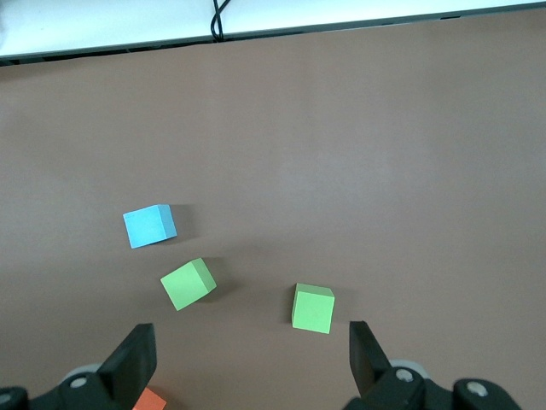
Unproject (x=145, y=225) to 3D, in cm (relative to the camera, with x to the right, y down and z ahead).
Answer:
(-21.0, 3.2, 53.3)

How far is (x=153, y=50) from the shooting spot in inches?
23.61

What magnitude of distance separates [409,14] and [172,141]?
1.577 feet

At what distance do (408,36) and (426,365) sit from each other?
58.5cm

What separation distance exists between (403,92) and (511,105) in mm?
190

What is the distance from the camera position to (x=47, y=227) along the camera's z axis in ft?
1.98

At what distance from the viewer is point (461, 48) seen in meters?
0.58

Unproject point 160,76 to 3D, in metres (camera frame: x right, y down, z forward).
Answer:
(-0.208, -0.236, 0.597)

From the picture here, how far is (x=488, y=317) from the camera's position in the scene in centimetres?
57.8

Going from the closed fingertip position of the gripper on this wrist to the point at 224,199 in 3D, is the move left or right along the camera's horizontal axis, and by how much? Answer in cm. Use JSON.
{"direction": "left", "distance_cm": 7.9}

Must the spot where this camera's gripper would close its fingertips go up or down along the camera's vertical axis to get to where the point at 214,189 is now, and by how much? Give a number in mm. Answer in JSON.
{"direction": "up", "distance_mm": 90}

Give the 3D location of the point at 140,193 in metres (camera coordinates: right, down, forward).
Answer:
(-0.245, -0.023, 0.598)

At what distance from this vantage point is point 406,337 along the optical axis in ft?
1.91

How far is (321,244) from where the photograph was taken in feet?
1.93

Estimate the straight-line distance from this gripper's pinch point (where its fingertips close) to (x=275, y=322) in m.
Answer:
0.45

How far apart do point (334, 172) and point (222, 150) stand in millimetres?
205

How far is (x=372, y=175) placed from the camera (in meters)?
0.58

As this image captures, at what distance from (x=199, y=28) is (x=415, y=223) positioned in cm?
52.4

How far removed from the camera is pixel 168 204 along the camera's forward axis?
1.954 ft

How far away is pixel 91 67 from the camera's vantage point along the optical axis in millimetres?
601

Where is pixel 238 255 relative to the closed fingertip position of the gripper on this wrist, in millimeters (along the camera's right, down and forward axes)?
(-55, 29, 428)

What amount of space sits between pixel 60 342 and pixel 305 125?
0.60 m
